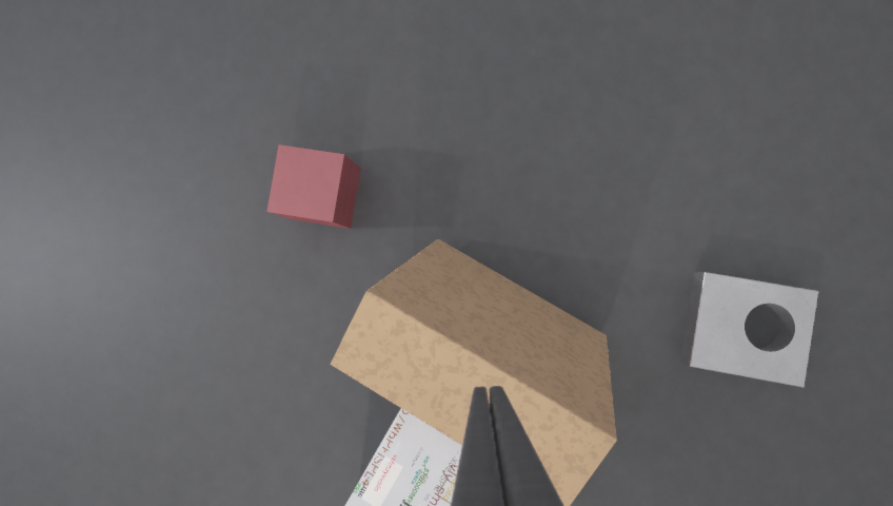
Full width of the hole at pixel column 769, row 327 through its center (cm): 3 cm
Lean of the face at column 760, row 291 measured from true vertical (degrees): 90 deg
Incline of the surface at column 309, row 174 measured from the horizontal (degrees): 0 deg
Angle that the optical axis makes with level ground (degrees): 84 deg
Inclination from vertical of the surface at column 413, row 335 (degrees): 73 deg
